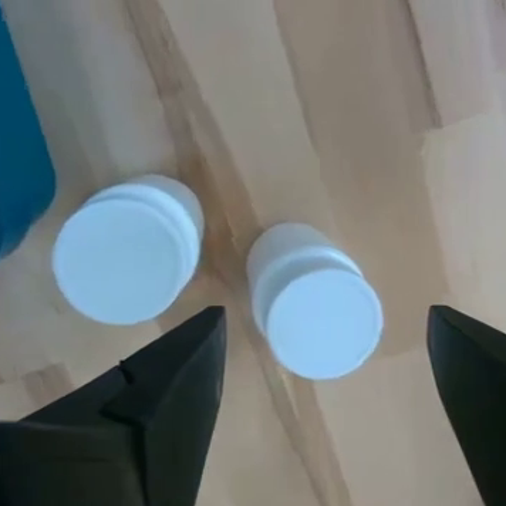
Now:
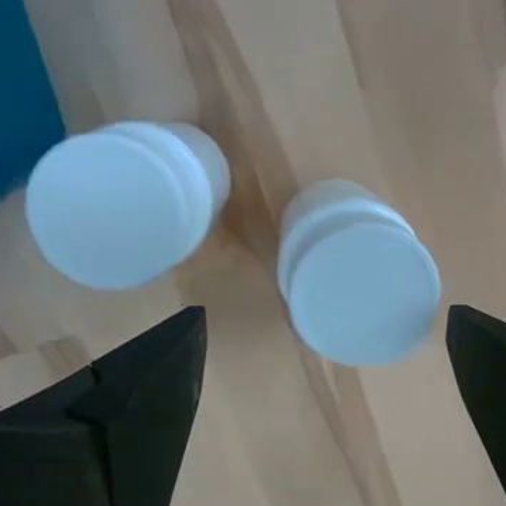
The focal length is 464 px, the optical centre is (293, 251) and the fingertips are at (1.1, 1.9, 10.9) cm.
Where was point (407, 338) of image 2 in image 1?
[357, 358]
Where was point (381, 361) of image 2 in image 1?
[339, 376]
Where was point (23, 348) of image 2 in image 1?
[8, 378]
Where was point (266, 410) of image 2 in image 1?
[234, 424]
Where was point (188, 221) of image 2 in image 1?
[186, 267]
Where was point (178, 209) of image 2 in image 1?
[179, 258]
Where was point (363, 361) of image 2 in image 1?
[326, 376]
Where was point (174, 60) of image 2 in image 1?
[155, 123]
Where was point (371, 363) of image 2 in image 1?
[331, 377]
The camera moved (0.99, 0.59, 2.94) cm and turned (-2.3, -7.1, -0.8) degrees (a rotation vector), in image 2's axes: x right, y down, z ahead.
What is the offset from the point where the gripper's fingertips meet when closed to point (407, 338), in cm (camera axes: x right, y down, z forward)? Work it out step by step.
In image 1: (357, 358)
Lens distortion: small
With the camera's turn undone = (357, 358) rotated by (2.3, 7.1, 0.8) degrees = (415, 342)
Disparity in x = 415 - 407 = 8 px, too small to triangulate
Depth by eye ≈ 11.0 cm
Right of the camera = (x - centre x) · depth / focal length = (407 - 293) · 11.0 / 464 = 2.7 cm
Down from the camera = (y - centre y) · depth / focal length = (338 - 251) · 11.0 / 464 = 2.1 cm
Offset = (right, down, depth) - fingertips = (2.7, 2.1, 11.0) - (1.1, 1.9, 10.9) = (1.6, 0.2, 0.1) cm
If I closed now, would that point be between the fingertips? yes
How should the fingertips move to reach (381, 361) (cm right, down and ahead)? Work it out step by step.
In image 1: (339, 376)
Lens distortion: small
With the camera's turn undone = (339, 376) rotated by (2.3, 7.1, 0.8) degrees = (396, 360)
Disparity in x = 396 - 381 = 15 px
Pixels from centre = 396 - 293 = 103 px
Depth = (focal length · move right - pixels from centre · move ahead) / disparity = (464 · 0.99 - 103 · 2.94) / 15 = (459.36 - 302.82) / 15 = 156.54 / 15 = 10.4 cm
Right of the camera = (x - centre x) · depth / focal length = (381 - 293) · 10.4 / 464 = 2.0 cm
Down from the camera = (y - centre y) · depth / focal length = (361 - 251) · 10.4 / 464 = 2.5 cm
Offset = (right, down, depth) - fingertips = (2.0, 2.5, 10.4) - (1.1, 1.9, 10.9) = (0.9, 0.6, -0.5) cm
If I closed now, would that point be between the fingertips? yes
